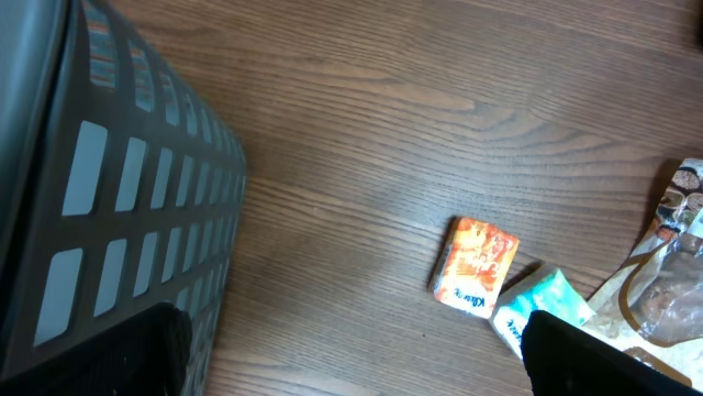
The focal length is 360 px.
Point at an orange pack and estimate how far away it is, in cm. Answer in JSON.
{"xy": [479, 248], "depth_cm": 30.5}
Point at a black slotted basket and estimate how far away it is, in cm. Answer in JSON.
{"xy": [127, 193], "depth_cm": 12.3}
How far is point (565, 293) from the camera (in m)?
0.294
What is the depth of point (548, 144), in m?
0.331
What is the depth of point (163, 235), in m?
0.161
